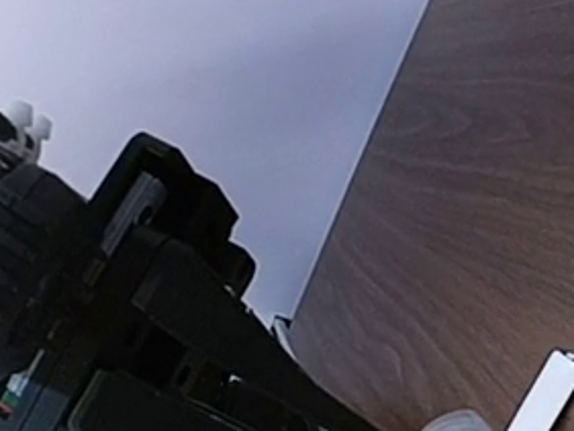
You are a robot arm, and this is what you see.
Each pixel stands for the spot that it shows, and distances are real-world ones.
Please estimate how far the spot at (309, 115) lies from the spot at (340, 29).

4.2 in

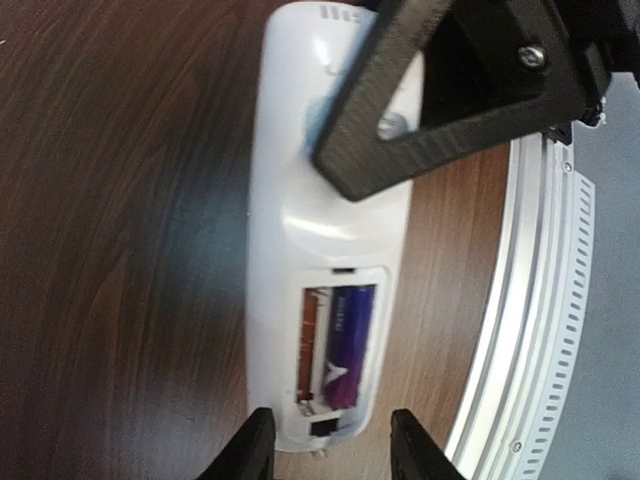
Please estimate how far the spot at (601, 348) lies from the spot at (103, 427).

18.2 in

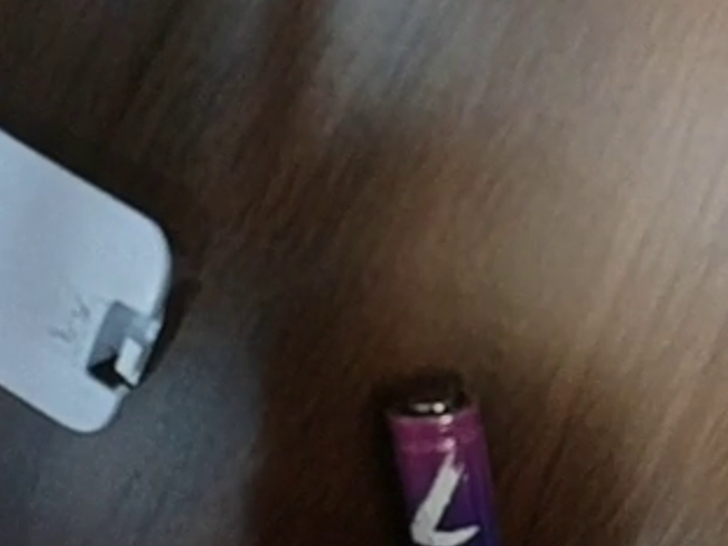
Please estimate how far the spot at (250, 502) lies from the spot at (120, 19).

2.4 in

